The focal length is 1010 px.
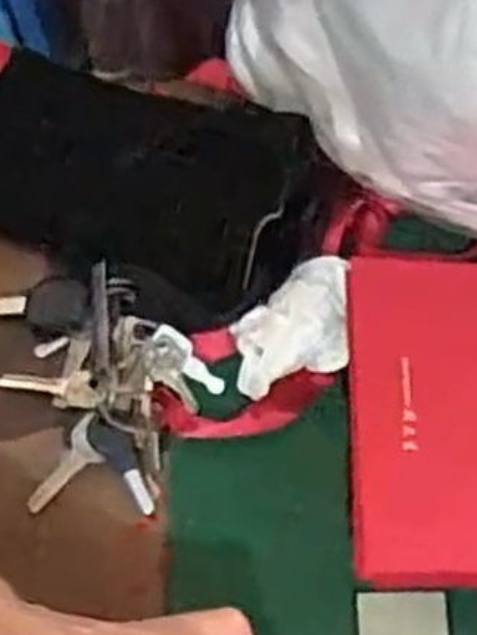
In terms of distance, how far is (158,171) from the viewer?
509 mm

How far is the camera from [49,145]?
1.687 ft

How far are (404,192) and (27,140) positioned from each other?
197mm

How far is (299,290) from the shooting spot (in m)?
0.47

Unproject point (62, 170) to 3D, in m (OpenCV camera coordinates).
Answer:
(-0.087, -0.073, 0.513)

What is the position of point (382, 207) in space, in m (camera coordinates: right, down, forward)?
(0.072, -0.055, 0.507)

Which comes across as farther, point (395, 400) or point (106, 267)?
point (106, 267)

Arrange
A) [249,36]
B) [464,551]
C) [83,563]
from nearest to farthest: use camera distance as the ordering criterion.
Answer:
[464,551]
[83,563]
[249,36]

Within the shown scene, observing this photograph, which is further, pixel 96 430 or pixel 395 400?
pixel 96 430

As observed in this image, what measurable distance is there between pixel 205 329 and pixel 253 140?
0.315 ft

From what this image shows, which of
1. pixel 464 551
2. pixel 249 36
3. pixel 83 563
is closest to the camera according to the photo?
pixel 464 551

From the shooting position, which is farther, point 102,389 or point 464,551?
point 102,389

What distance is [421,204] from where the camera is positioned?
1.430ft

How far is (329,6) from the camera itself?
0.33 metres

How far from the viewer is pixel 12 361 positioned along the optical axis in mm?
508

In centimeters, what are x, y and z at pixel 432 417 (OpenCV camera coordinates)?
(8.2, 4.2, 41.9)

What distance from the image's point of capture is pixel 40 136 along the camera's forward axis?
1.689 feet

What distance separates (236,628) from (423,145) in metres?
0.19

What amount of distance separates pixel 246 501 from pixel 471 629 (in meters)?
0.12

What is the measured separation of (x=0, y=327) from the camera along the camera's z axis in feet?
1.67

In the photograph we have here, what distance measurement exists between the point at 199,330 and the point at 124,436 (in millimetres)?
63

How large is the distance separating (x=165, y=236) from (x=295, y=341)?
0.290 feet

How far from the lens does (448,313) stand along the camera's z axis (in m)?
0.43
